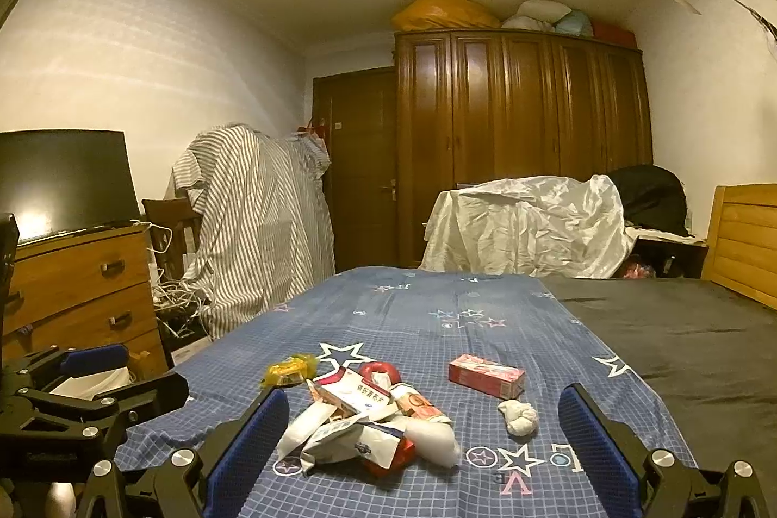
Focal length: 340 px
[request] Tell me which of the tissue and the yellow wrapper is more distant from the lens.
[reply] yellow wrapper
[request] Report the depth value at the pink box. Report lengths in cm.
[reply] 53.3
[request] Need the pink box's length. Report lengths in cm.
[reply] 13.6
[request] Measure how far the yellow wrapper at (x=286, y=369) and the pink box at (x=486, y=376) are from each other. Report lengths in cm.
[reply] 33.4
